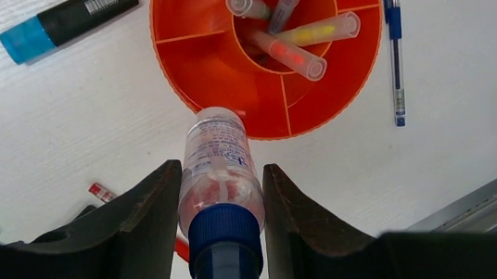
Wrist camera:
<question>What's the blue cap at (27, 41)'s width?
A) 1.5 cm
B) 3.0 cm
C) 0.4 cm
D) 0.7 cm</question>
<answer>B) 3.0 cm</answer>
<question>What depth would a depth sensor at the camera report for the blue cap at (27, 41)?
A) 37.7 cm
B) 26.5 cm
C) 13.2 cm
D) 18.7 cm</question>
<answer>B) 26.5 cm</answer>
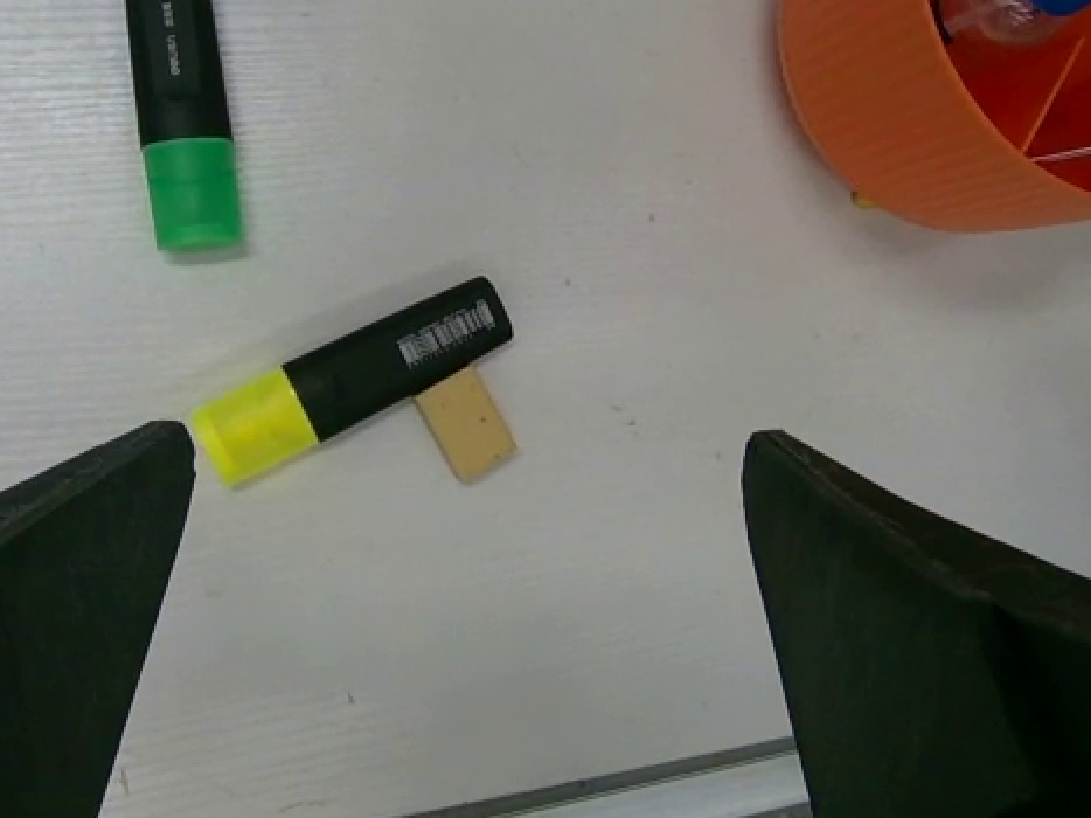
<question>What's the tan eraser at (470, 431)'s width?
A) 1.2 cm
B) 0.6 cm
C) 4.4 cm
D) 2.3 cm</question>
<answer>D) 2.3 cm</answer>
<question>What depth would a depth sensor at the camera report for the green-capped highlighter at (169, 8)?
A) 27.7 cm
B) 8.0 cm
C) 14.9 cm
D) 51.6 cm</question>
<answer>A) 27.7 cm</answer>
